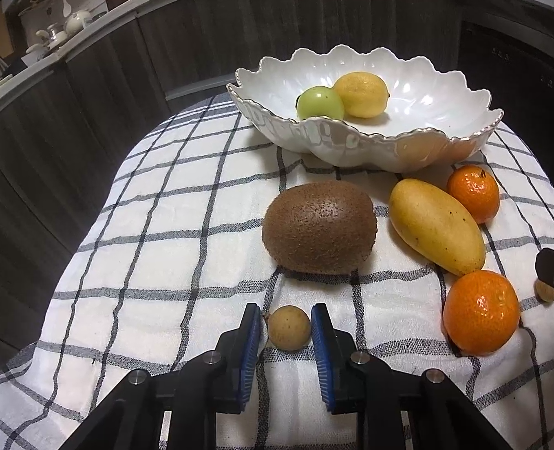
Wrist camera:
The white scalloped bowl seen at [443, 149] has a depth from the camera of fourteen centimetres.
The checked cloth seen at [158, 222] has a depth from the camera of twenty centimetres.
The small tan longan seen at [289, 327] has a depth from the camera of eleven centimetres.
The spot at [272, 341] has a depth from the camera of twelve centimetres.
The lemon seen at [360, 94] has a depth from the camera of twenty-two centimetres.
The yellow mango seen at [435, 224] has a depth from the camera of twelve centimetres.
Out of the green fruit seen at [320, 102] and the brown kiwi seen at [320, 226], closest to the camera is the brown kiwi.
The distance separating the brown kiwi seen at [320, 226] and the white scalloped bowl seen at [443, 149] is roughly eleven centimetres.
